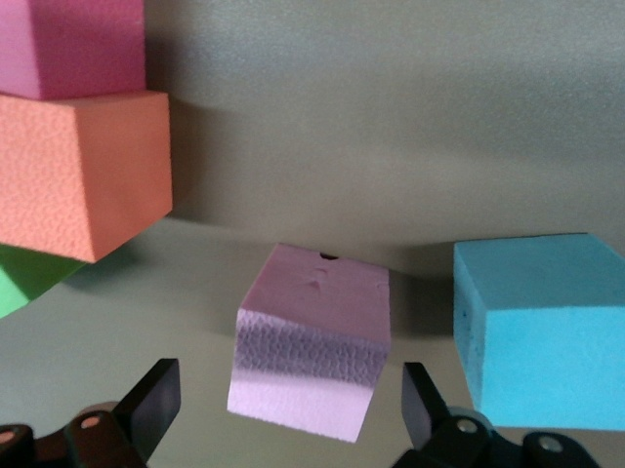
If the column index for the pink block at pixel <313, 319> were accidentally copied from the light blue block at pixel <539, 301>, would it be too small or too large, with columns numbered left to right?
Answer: too large
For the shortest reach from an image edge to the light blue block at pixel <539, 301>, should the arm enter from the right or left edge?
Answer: right
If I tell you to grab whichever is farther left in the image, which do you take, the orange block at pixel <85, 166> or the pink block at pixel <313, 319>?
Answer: the orange block
